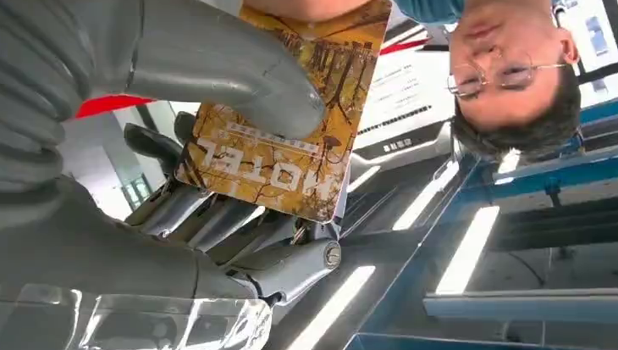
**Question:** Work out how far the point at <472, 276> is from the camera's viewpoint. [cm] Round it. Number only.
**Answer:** 268

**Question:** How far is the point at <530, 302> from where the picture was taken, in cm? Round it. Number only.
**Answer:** 208

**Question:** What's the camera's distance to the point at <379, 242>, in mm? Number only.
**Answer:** 3705

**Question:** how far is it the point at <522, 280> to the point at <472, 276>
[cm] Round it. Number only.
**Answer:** 41

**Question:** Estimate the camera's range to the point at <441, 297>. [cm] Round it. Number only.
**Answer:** 244

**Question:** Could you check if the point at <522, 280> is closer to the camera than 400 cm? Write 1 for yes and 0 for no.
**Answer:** 1

